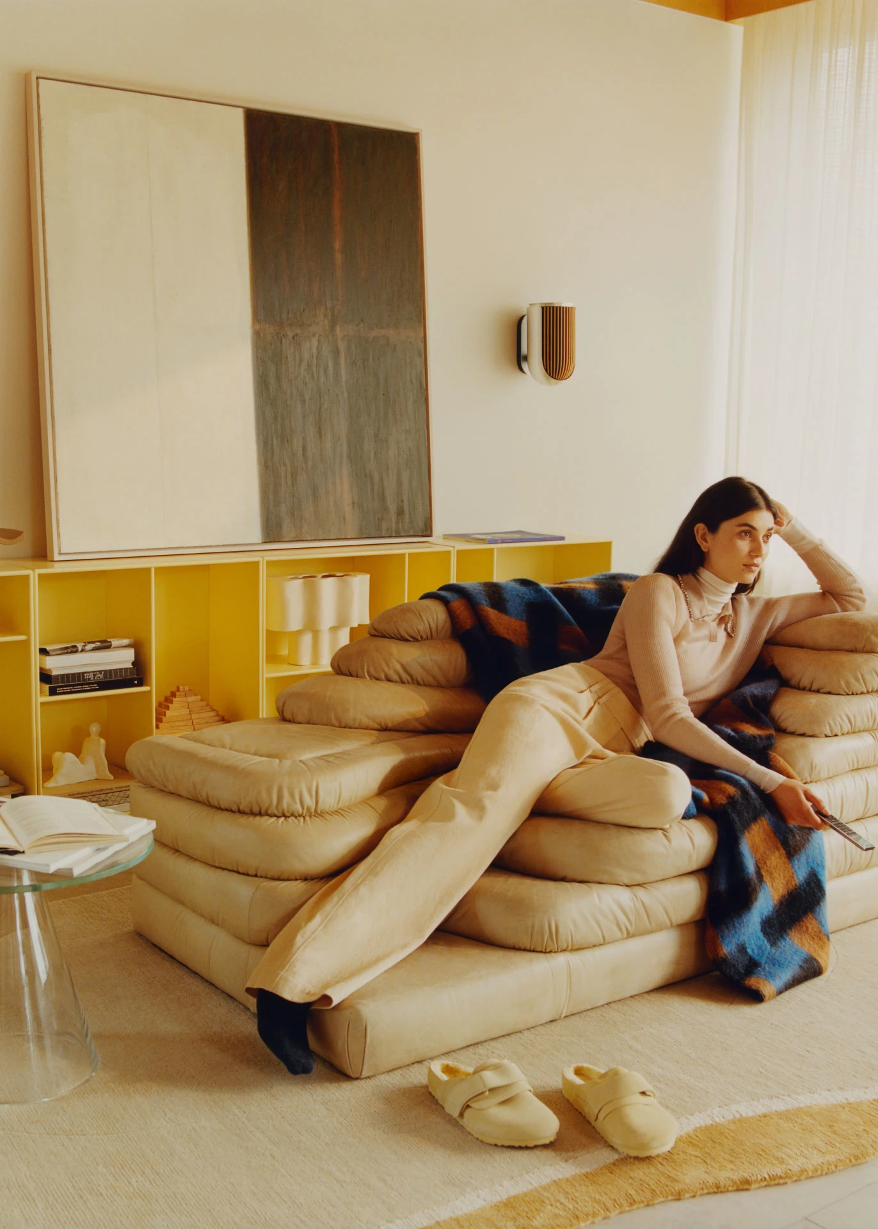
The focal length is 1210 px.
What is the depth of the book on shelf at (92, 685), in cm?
383.4
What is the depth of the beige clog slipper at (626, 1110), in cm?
198.2
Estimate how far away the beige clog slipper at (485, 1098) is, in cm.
200.4
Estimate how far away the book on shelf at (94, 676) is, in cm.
384.3
